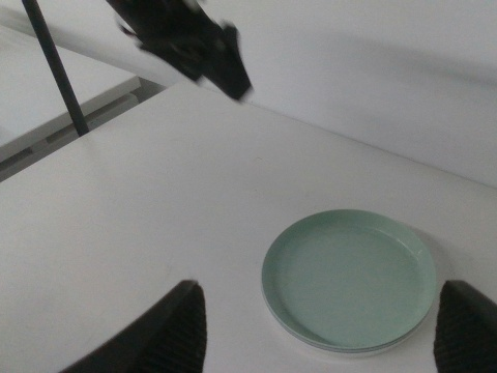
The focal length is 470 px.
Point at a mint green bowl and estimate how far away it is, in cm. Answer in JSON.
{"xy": [350, 274], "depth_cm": 52.1}
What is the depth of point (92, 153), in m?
0.727
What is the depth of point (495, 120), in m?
0.583
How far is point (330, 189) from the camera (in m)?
0.632
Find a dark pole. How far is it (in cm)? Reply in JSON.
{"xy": [55, 61], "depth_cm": 70.6}
